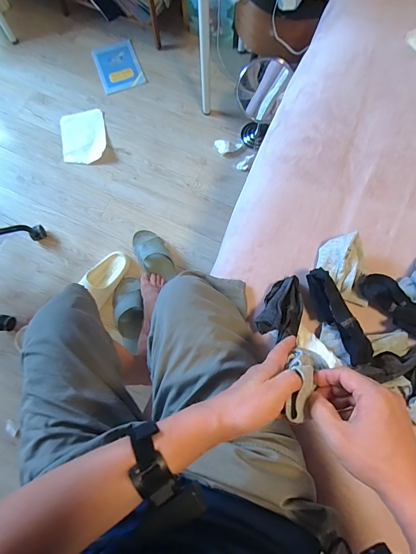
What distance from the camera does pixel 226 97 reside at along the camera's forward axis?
1.41 meters

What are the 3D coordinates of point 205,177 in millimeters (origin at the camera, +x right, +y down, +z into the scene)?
(-10, -386, 1302)

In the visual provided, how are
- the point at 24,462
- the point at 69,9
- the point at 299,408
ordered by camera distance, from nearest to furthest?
the point at 299,408
the point at 24,462
the point at 69,9

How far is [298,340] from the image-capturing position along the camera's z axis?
55.8 centimetres

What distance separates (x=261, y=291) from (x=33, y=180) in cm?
111.3

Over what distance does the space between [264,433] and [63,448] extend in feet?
0.97

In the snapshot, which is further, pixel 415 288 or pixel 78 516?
pixel 415 288

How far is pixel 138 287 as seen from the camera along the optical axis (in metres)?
1.18

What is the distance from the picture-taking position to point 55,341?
0.57 metres

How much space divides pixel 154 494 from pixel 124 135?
1.32 meters

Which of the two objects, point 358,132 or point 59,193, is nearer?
point 358,132

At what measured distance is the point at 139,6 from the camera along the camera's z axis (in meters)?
1.32

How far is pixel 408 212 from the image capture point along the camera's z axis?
63.0cm

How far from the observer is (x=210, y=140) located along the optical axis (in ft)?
4.39

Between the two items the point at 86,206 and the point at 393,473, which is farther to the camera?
the point at 86,206

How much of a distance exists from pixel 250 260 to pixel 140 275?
2.018ft

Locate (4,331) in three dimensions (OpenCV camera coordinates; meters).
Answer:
(-0.705, 0.187, 1.157)

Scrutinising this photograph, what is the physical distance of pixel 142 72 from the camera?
1.44 metres

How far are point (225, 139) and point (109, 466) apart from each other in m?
1.26

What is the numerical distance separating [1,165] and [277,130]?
1.14m

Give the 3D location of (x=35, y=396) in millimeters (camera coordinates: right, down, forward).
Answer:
(-272, 189, 528)

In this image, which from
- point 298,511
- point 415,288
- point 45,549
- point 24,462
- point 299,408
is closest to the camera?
point 45,549

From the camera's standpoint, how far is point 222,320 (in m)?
0.55
